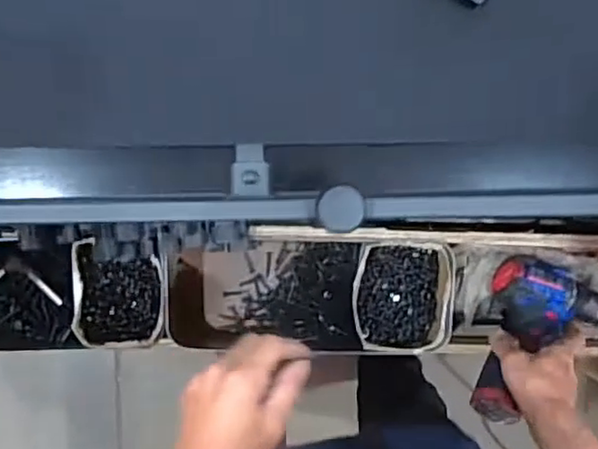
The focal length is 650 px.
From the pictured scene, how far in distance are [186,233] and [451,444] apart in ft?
1.363

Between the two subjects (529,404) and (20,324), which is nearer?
(529,404)

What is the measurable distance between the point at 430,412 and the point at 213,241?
0.524m

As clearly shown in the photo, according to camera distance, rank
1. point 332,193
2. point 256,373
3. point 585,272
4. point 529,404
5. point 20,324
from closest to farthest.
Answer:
1. point 332,193
2. point 256,373
3. point 529,404
4. point 20,324
5. point 585,272

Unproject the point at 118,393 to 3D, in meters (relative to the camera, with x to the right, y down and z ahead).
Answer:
(-0.396, 0.372, 1.366)

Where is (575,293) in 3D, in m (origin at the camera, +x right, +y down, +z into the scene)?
(0.323, 0.084, 0.772)

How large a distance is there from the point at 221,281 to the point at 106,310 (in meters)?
0.140

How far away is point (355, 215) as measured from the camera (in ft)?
1.392

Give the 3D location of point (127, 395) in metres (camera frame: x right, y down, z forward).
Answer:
(-0.376, 0.375, 1.365)

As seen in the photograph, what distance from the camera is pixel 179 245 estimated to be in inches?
26.18

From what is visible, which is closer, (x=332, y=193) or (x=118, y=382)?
(x=332, y=193)

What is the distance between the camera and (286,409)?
50.2cm

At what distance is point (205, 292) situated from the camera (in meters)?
0.777

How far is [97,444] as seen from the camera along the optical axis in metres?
1.368

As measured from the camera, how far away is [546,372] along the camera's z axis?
63.0 cm

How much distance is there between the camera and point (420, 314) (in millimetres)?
747

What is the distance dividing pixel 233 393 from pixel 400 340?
0.314 metres

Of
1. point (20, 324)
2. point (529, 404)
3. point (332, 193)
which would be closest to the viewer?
point (332, 193)

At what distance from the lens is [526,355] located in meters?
0.657

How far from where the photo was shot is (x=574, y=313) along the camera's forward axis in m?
0.766

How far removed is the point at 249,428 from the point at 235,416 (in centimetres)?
1.5

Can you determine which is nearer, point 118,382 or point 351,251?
point 351,251

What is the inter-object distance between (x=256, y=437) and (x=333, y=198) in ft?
0.637
